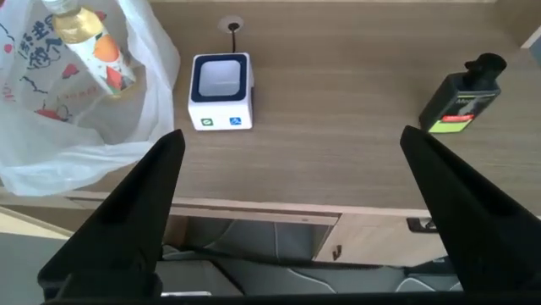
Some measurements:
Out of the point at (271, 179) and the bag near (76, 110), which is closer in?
point at (271, 179)
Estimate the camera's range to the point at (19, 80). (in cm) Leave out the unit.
40.9
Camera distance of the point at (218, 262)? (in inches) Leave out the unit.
41.1
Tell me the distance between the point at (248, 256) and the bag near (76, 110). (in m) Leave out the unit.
0.777
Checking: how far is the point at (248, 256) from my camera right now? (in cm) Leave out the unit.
104.8
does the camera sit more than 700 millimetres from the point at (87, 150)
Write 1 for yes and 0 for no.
0
